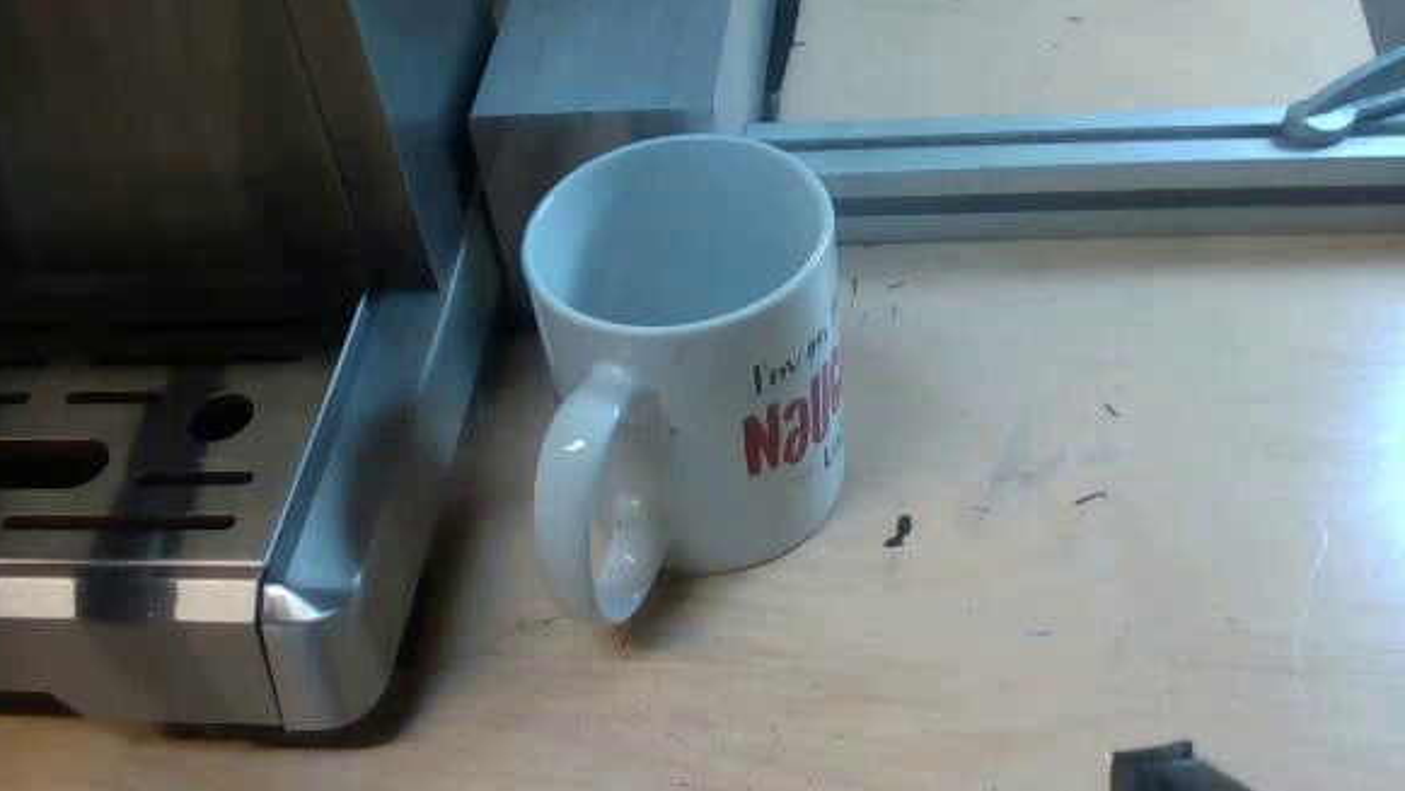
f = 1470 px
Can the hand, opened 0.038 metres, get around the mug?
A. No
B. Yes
A
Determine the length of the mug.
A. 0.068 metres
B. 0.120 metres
B
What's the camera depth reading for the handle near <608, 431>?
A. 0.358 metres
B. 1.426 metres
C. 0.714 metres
A
